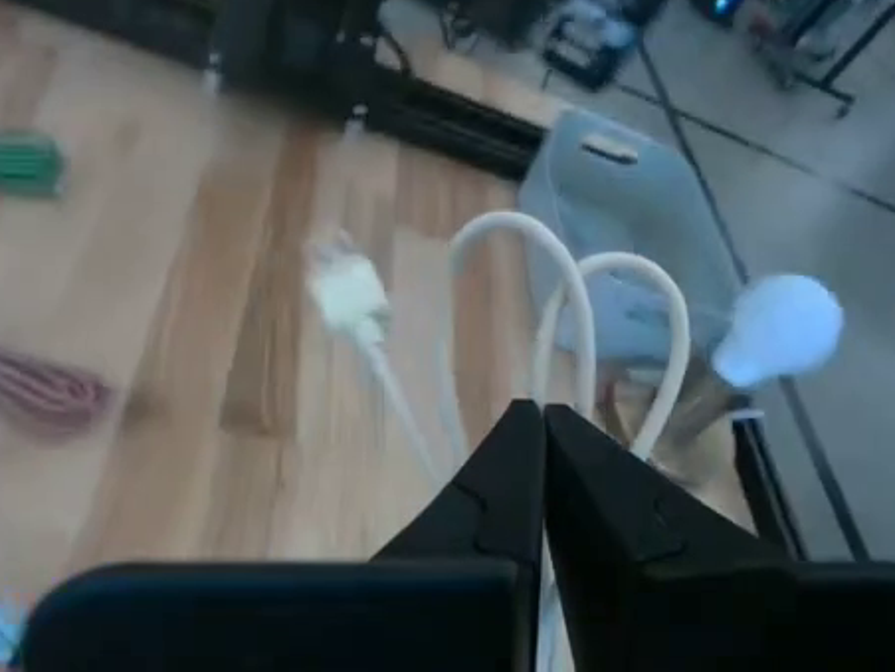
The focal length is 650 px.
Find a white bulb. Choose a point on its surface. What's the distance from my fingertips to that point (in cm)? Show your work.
Where the fingertips would meet: pixel (543, 429), depth ≈ 10.9 cm
White bulb: pixel (781, 341), depth ≈ 36.5 cm
Ahead = object depth - fingertip depth = 36.5 - 10.9 = 25.6 cm
Right of the fingertips ≈ 16.0 cm
Down from the fingertips ≈ -0.6 cm
Total distance = √(ahead² + right² + down²) = √(25.6² + 16.0² + (-0.6)²) = 30.2 cm
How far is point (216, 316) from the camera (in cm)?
35.9
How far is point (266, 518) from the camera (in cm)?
30.5
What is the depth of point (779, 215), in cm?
311.9
